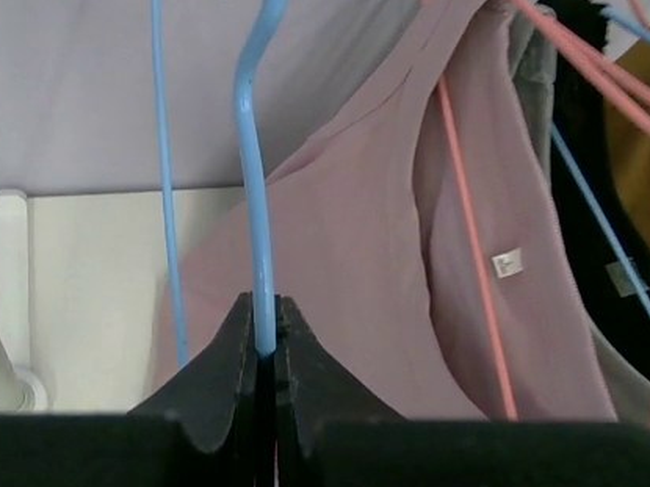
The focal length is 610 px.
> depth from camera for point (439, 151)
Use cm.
Close to 33.9 cm.
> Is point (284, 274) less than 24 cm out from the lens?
Nope.
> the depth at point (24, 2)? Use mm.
Estimated at 338 mm.
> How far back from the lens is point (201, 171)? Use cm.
That's 58.1 cm.
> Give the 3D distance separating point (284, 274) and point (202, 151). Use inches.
6.3 in or so.
